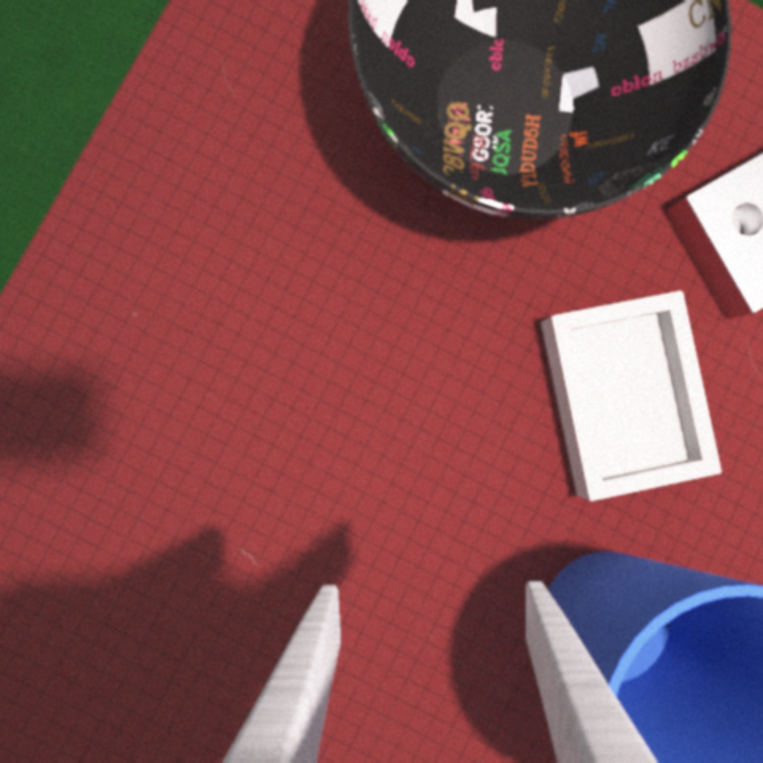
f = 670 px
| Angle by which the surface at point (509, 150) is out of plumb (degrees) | 90 |
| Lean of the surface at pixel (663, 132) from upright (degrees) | 24 |
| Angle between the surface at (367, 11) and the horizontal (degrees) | 71 |
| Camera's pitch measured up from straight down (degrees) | 3 |
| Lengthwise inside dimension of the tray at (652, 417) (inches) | 2.7 |
